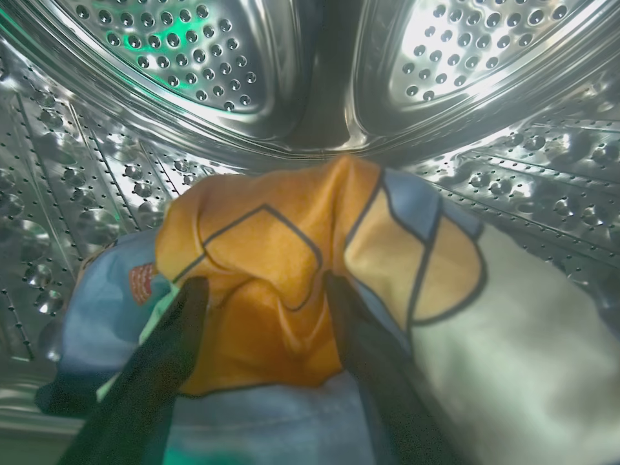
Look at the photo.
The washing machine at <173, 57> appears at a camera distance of 21.0 cm.
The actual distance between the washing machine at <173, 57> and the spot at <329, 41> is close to 10.9 cm.
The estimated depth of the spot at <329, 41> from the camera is 20.4 cm.
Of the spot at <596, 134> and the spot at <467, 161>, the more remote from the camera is the spot at <467, 161>.
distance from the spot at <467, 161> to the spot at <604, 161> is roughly 8.3 cm
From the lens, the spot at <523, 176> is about 23.9 cm away.
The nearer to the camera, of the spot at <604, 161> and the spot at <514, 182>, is the spot at <604, 161>.
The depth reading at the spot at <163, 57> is 20.9 cm.
